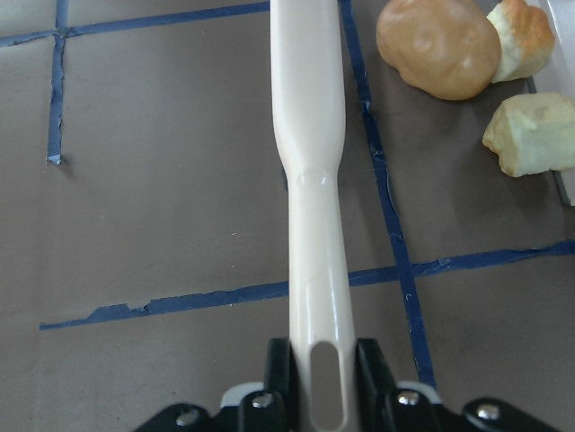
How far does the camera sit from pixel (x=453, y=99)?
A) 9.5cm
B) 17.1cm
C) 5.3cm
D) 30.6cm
D
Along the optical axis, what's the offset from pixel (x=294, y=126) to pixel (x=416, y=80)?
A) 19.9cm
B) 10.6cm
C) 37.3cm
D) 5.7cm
B
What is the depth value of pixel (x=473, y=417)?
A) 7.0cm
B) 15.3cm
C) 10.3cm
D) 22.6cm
C
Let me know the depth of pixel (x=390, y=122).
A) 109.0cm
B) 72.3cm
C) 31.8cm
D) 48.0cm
C
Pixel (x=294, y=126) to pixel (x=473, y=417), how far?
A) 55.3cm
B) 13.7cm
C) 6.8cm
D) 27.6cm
B
